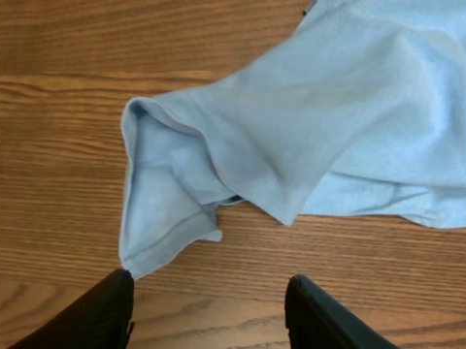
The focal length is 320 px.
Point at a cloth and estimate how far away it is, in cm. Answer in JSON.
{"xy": [362, 125], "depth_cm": 18.2}
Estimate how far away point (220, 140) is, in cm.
20.1
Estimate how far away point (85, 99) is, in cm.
24.0
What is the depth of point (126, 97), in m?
0.237
